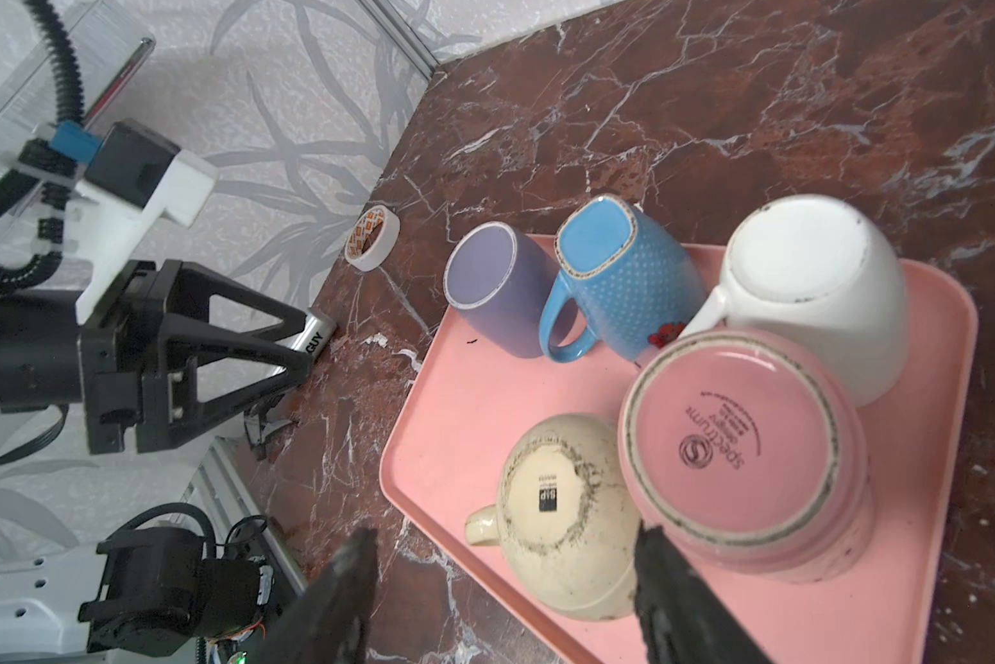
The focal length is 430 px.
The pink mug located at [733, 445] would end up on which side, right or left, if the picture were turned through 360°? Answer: right
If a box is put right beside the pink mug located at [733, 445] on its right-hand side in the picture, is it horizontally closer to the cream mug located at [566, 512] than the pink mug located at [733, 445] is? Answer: no
